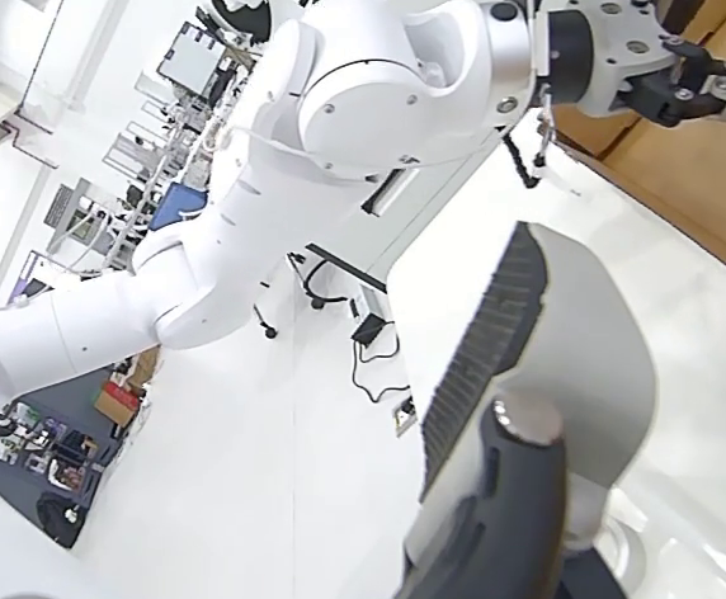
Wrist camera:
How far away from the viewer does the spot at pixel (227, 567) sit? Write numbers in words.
Eight feet
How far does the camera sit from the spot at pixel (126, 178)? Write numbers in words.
Eighteen feet
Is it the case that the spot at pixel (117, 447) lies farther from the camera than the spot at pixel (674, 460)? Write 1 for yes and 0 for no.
1
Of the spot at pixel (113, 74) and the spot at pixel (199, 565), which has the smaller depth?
The spot at pixel (199, 565)
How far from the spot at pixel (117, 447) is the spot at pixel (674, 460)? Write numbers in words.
Seventeen feet
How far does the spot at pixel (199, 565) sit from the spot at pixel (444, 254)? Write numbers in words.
Eight feet
